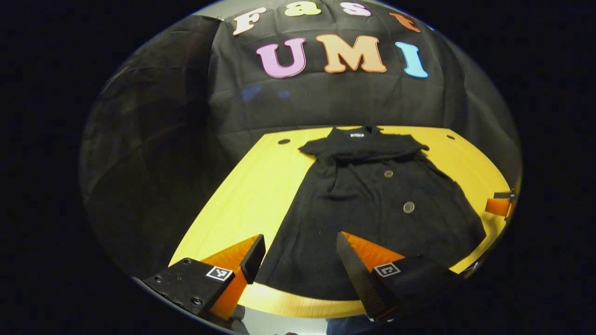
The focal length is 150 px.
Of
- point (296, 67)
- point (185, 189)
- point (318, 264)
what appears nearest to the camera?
point (318, 264)

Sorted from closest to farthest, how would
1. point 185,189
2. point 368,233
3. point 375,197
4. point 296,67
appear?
1. point 368,233
2. point 375,197
3. point 185,189
4. point 296,67

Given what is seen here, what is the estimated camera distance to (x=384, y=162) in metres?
0.31

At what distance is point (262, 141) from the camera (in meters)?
0.60

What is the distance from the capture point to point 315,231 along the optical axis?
8.07 inches

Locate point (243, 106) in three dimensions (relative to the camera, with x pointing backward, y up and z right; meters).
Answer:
(-0.769, 0.431, -0.326)

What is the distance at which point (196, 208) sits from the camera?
0.56m

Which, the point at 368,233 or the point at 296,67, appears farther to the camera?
the point at 296,67

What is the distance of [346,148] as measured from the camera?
33.5 centimetres

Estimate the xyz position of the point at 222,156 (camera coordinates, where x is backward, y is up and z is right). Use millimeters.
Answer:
(-903, 99, -509)

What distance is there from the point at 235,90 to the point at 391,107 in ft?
2.99

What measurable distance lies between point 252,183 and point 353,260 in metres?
0.30

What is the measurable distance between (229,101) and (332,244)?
37.49 inches

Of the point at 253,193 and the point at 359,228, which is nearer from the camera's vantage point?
the point at 359,228

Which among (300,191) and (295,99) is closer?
(300,191)

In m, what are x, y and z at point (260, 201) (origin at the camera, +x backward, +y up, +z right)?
(-0.285, -0.073, -0.075)

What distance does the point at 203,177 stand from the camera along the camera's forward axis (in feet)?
2.19

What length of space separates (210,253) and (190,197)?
0.50 m

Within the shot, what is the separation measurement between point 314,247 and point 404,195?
0.625 feet

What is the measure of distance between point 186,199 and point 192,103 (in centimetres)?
55.0

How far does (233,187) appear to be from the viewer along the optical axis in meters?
0.34

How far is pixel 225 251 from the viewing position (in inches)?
3.65

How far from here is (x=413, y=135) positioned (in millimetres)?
460
